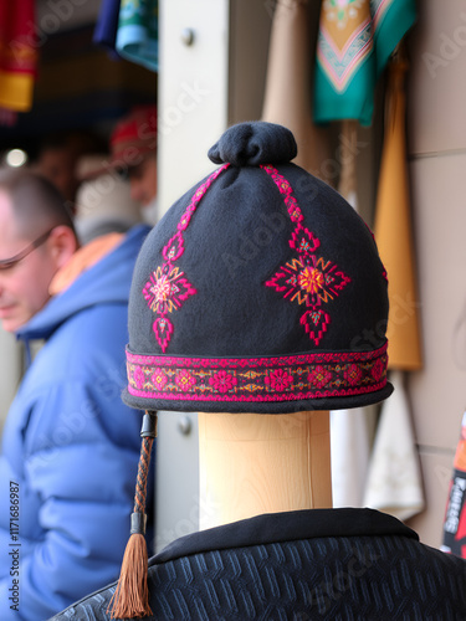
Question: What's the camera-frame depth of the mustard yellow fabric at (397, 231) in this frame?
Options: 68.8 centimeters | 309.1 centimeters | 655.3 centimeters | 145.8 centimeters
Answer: 145.8 centimeters

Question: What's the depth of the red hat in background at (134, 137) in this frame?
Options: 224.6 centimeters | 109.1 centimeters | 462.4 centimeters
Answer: 224.6 centimeters

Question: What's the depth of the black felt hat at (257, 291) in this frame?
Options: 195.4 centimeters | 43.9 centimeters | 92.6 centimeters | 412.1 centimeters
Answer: 92.6 centimeters

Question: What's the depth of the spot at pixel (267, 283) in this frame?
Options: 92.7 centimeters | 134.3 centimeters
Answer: 92.7 centimeters

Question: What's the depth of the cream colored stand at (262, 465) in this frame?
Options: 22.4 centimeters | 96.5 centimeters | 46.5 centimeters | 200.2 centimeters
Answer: 96.5 centimeters

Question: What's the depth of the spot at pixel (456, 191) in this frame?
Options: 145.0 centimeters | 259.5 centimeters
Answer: 145.0 centimeters

